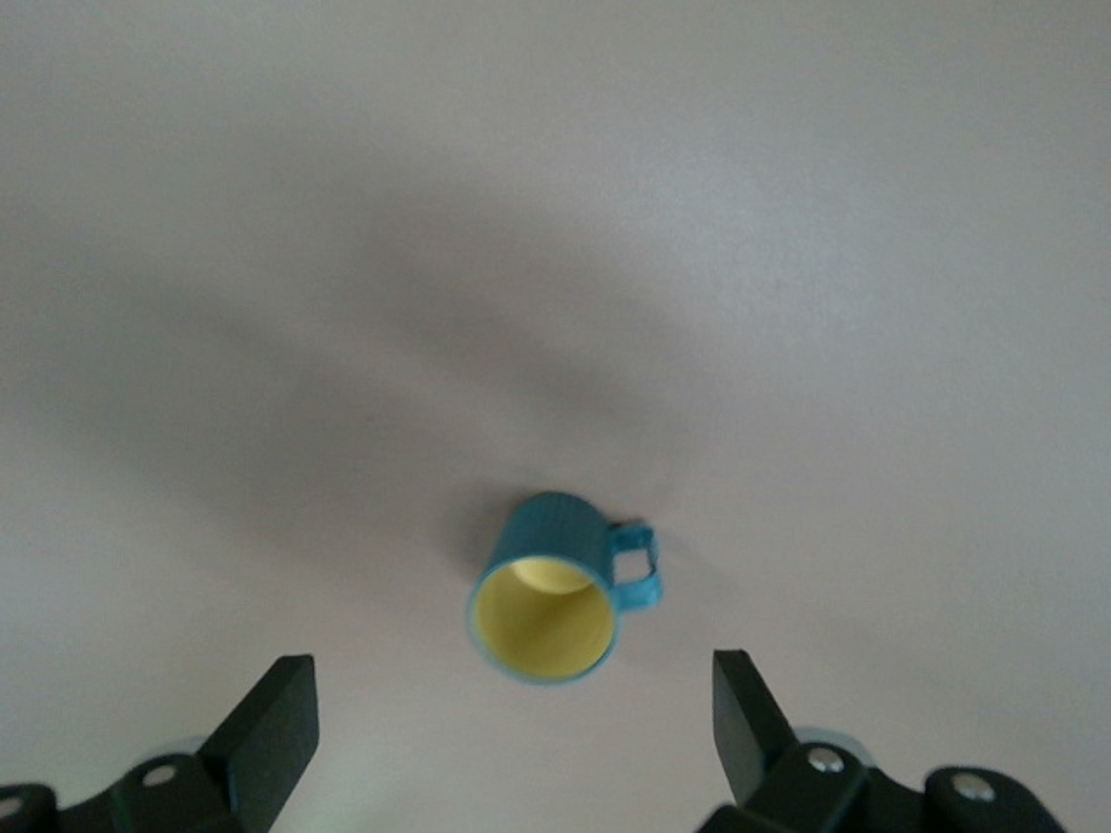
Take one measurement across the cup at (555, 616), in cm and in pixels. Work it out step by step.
True span ≈ 11.0 cm
Edges: (525, 680), (604, 516)
Span in pixels = √((604 - 525)² + (680 - 516)²) = 182 px
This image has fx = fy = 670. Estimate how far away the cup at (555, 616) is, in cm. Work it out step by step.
Distance from the camera = focal length · true span / span in pixels = 670 · 11.0 / 182 = 40.5 cm
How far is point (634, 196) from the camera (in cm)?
39.0
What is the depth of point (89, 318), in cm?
44.3
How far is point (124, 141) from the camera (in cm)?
41.0
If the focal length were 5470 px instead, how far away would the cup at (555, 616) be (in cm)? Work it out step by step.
Distance from the camera = focal length · true span / span in pixels = 5470 · 11.0 / 182 = 330.6 cm
